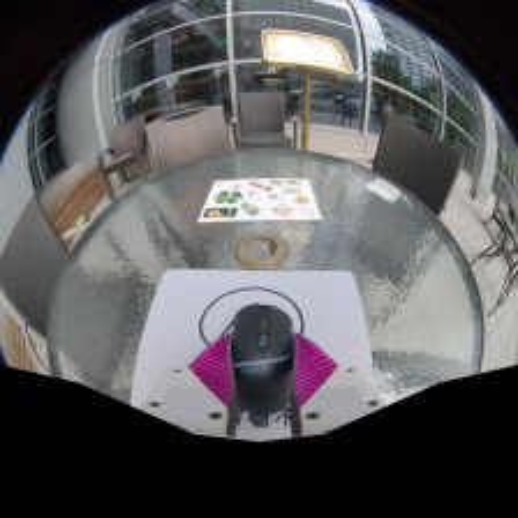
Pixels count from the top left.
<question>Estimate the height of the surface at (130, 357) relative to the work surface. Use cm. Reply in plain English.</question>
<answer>Its height is 0.0 cm.</answer>
